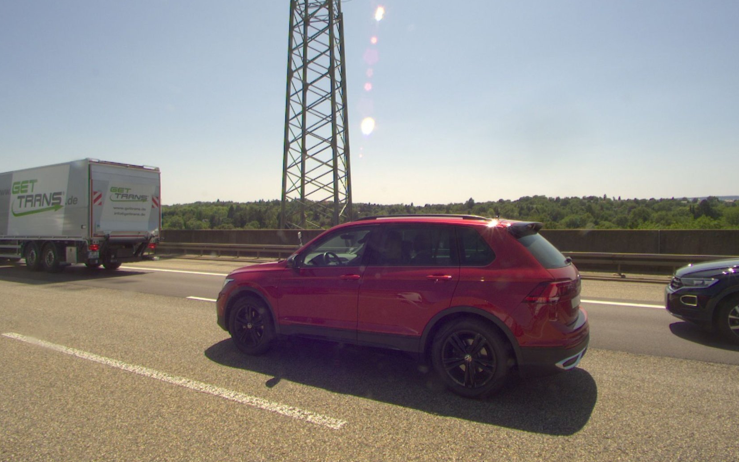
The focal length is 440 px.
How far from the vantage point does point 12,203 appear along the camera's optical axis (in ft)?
52.3

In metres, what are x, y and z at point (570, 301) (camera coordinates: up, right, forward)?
(-0.58, 1.73, 3.85)

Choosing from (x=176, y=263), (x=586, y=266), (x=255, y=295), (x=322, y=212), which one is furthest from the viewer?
(x=322, y=212)

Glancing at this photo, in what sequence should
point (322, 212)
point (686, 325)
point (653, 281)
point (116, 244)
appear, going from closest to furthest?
point (686, 325) < point (653, 281) < point (116, 244) < point (322, 212)

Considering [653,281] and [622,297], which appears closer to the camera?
[622,297]

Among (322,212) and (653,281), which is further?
(322,212)

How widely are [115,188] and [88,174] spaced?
2.04 m

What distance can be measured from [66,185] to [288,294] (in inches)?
521

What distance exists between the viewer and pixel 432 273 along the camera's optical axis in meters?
4.16

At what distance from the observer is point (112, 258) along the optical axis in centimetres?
1406

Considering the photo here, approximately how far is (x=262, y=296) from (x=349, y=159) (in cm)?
4777

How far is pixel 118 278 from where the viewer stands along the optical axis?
13.2m

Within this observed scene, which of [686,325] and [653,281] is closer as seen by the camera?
[686,325]

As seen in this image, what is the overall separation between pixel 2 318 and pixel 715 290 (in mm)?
10950

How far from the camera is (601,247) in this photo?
47.4 ft

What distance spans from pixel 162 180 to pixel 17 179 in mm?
5760

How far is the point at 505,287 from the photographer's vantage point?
3.86 m

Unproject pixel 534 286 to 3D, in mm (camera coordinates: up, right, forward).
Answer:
(-453, 1403, 3795)

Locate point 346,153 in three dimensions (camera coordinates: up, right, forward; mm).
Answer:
(8872, -2771, 51880)

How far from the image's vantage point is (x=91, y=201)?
13211mm

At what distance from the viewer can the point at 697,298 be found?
6219mm

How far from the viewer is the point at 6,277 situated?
13.2 meters

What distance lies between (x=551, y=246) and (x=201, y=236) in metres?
22.3
